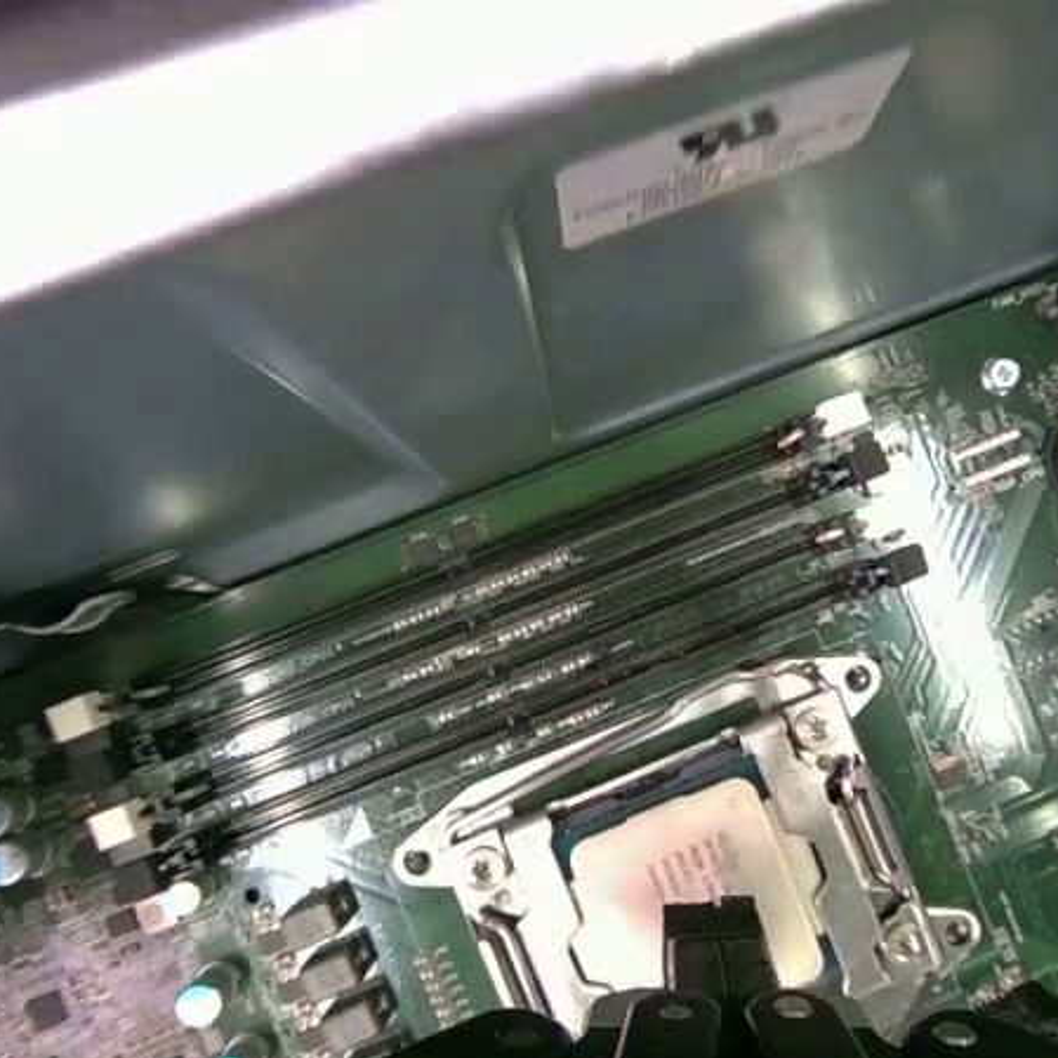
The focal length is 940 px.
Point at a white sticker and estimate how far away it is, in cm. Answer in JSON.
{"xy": [738, 149], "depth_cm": 7.9}
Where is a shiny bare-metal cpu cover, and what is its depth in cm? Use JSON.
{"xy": [842, 814], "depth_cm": 18.3}
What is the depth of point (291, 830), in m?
0.18
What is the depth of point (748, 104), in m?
0.07
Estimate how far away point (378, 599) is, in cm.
18.2
